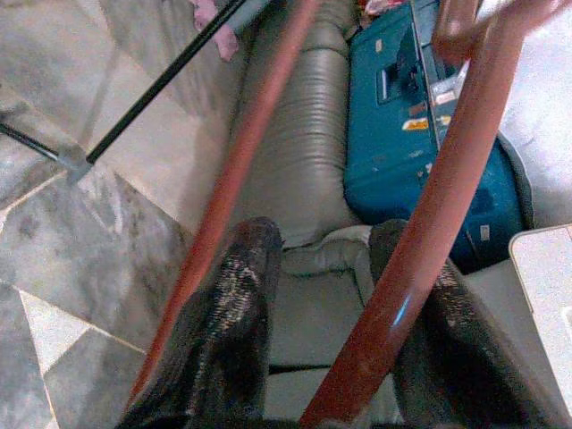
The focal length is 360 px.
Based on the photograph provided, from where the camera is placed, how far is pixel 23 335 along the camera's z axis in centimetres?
62.5

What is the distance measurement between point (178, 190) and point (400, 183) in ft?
2.004

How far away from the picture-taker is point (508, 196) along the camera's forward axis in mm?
591

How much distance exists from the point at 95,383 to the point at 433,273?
808mm

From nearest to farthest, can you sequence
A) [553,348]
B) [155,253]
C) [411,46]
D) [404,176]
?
[553,348]
[404,176]
[411,46]
[155,253]

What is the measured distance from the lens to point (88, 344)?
0.704m

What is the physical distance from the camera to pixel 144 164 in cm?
91.7

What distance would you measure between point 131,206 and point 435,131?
675 millimetres

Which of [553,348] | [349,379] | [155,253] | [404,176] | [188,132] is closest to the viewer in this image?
[349,379]

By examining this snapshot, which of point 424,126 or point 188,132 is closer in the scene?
point 424,126

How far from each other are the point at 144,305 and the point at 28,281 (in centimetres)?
23.7

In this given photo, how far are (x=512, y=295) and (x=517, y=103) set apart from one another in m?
0.292

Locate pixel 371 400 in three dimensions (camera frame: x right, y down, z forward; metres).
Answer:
(0.015, 0.033, 0.063)

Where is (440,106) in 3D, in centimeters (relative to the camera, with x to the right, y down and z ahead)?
(26.3, -17.8, 61.6)

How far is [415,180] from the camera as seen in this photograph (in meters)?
0.597

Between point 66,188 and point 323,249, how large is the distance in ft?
1.781

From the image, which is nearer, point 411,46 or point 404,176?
point 404,176

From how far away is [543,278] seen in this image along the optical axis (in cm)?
51.9

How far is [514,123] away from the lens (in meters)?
0.552

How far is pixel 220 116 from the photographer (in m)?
1.193

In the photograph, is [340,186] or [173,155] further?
[173,155]

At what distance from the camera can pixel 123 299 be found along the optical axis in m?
0.783

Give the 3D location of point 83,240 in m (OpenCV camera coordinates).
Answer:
(-0.416, 0.061, 0.747)
